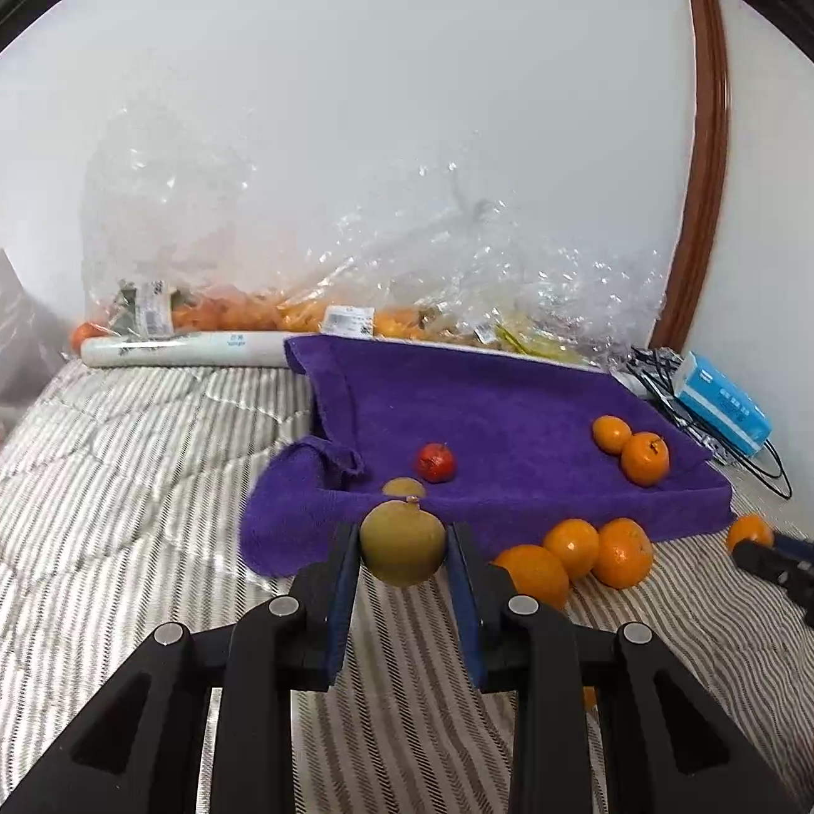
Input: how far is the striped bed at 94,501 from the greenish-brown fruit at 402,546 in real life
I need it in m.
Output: Approximately 0.197 metres.
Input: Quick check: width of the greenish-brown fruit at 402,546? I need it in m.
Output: Approximately 0.028 metres.
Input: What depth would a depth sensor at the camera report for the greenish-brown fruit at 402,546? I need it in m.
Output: Approximately 0.111 metres.
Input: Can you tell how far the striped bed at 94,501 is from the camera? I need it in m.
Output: Approximately 0.175 metres.
